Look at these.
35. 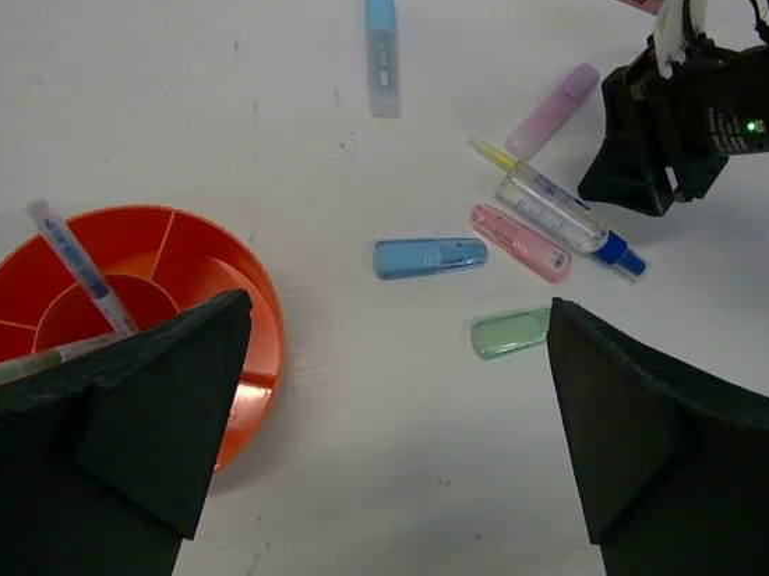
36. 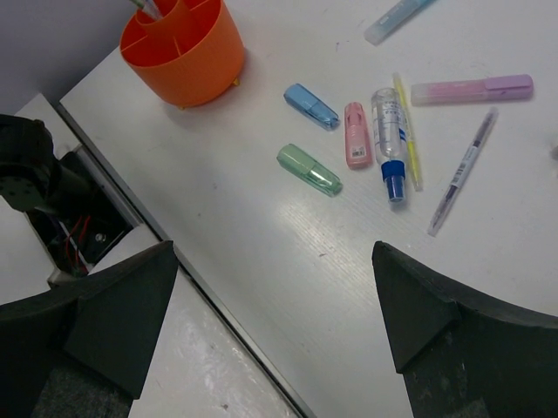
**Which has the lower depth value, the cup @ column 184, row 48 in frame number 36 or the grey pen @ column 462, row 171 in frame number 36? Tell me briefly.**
I'd say the grey pen.

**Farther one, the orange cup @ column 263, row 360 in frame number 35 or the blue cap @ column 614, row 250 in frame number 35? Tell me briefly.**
Farther: the blue cap

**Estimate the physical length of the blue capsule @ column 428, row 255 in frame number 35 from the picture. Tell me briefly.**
It measures roughly 8.7cm.

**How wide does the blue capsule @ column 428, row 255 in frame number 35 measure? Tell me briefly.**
Probably around 2.5cm.

